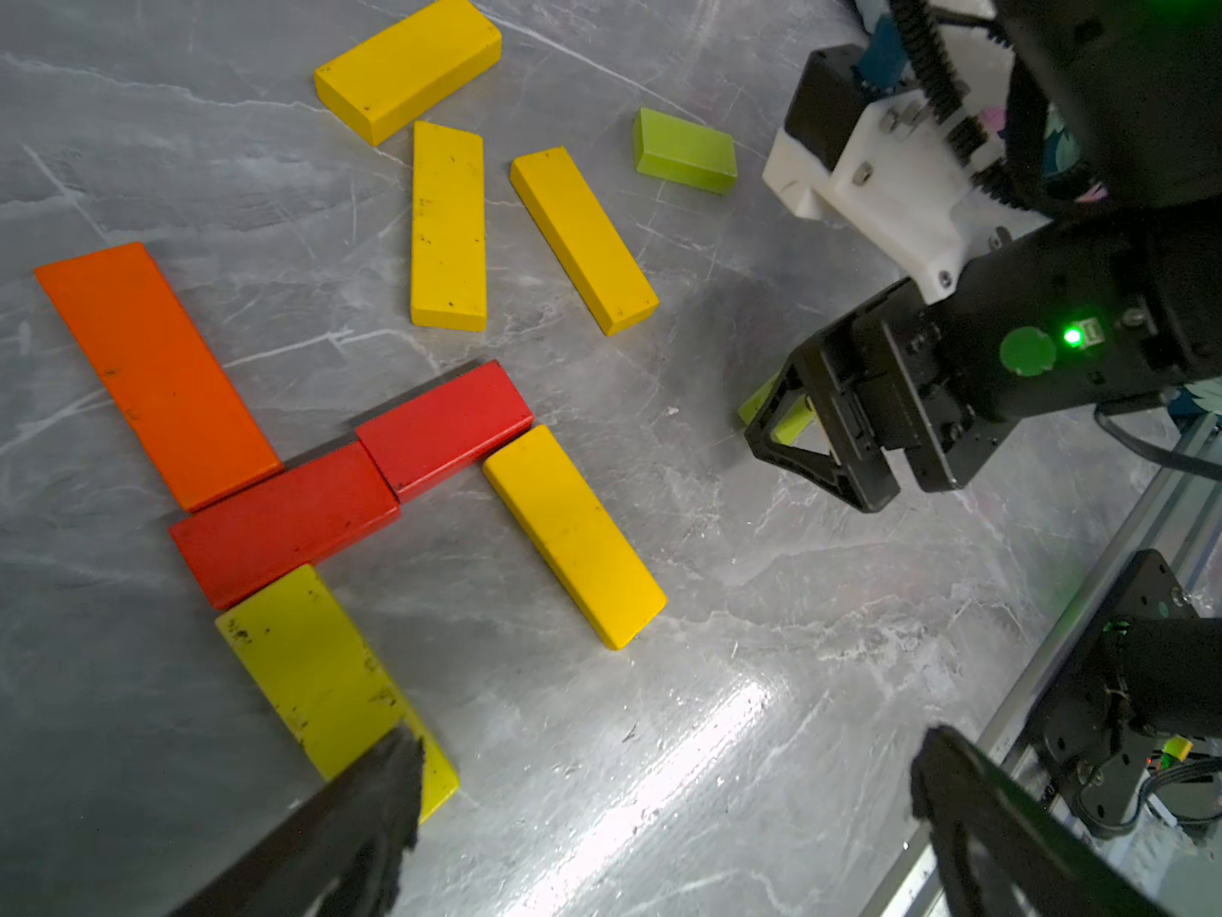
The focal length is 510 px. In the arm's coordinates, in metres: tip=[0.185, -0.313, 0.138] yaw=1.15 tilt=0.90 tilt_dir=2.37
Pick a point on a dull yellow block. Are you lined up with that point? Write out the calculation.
Dull yellow block: at (321, 682)
Spot straight below the gripper: (555, 706)
Offset right in the picture ≈ -0.079 m
Offset up in the picture ≈ 0.010 m
Picture right, in the arm's axes = (cos(yaw), sin(yaw)) = (cos(1.15), sin(1.15)) = (0.408, 0.913)
Picture up, in the arm's axes = (-sin(yaw), cos(yaw)) = (-0.913, 0.408)
Move = offset right × picture right + offset up × picture up = -0.079 × (0.408, 0.913) + 0.010 × (-0.913, 0.408) = (-0.041, -0.068) m
New position = tip + move = (0.185, -0.313) + (-0.041, -0.068) = (0.144, -0.381) m
Length of the move = √((-0.041)² + (-0.068)²) = 0.079 m
Lined up (within 0.02 m)? 0.079 ≥ 0.02, so no
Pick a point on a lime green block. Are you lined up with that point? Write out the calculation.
Lime green block: at (686, 150)
Spot straight below the gripper: (555, 706)
Offset right in the picture ≈ 0.048 m
Offset up in the picture ≈ 0.275 m
Picture right, in the arm's axes = (cos(yaw), sin(yaw)) = (cos(1.15), sin(1.15)) = (0.408, 0.913)
Picture up, in the arm's axes = (-sin(yaw), cos(yaw)) = (-0.913, 0.408)
Move = offset right × picture right + offset up × picture up = 0.048 × (0.408, 0.913) + 0.275 × (-0.913, 0.408) = (-0.231, 0.156) m
New position = tip + move = (0.185, -0.313) + (-0.231, 0.156) = (-0.046, -0.157) m
Length of the move = √((-0.231)² + 0.156²) = 0.279 m
Lined up (within 0.02 m)? 0.279 ≥ 0.02, so no
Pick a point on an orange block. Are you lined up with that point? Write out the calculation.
Orange block: at (160, 374)
Spot straight below the gripper: (555, 706)
Offset right in the picture ≈ -0.143 m
Offset up in the picture ≈ 0.101 m
Picture right, in the arm's axes = (cos(yaw), sin(yaw)) = (cos(1.15), sin(1.15)) = (0.408, 0.913)
Picture up, in the arm's axes = (-sin(yaw), cos(yaw)) = (-0.913, 0.408)
Move = offset right × picture right + offset up × picture up = -0.143 × (0.408, 0.913) + 0.101 × (-0.913, 0.408) = (-0.151, -0.089) m
New position = tip + move = (0.185, -0.313) + (-0.151, -0.089) = (0.034, -0.402) m
Length of the move = √((-0.151)² + (-0.089)²) = 0.175 m
Lined up (within 0.02 m)? 0.175 ≥ 0.02, so no
